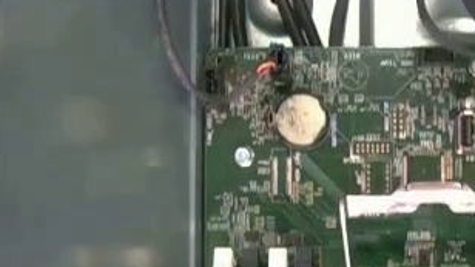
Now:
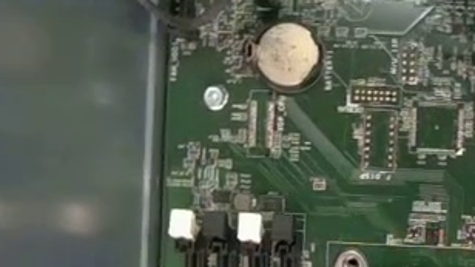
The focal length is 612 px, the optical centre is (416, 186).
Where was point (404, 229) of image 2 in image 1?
[402, 255]
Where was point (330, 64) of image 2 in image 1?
[335, 124]
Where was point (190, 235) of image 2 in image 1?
out of view
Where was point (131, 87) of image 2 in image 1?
[179, 153]
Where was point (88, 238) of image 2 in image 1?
out of view
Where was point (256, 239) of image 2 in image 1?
out of view
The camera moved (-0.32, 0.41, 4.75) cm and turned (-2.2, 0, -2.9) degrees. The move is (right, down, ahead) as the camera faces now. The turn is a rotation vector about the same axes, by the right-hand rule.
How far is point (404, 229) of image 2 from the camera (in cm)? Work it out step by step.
In image 1: (402, 255)
Lens distortion: small
With the camera's turn undone = (402, 255) rotated by (2.2, 0, 2.9) degrees = (399, 231)
Disparity in x = 399 - 404 = -5 px, too small to triangulate
Depth by eye ≈ 20.1 cm
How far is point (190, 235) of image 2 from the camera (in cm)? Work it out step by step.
In image 1: out of view, so can't triangulate
Depth by eye ≈ 18.4 cm
